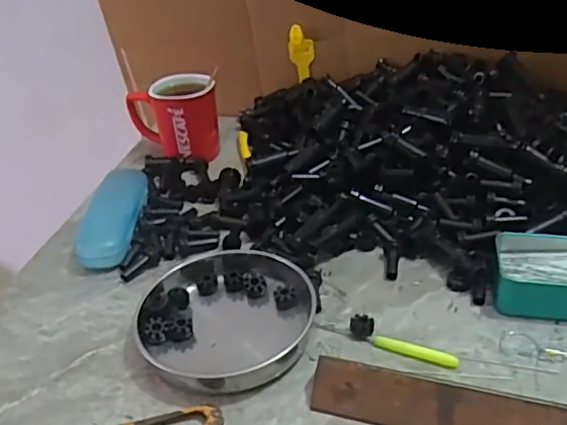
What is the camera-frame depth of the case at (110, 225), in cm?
60.8
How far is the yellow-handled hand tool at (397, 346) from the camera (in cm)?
45.1
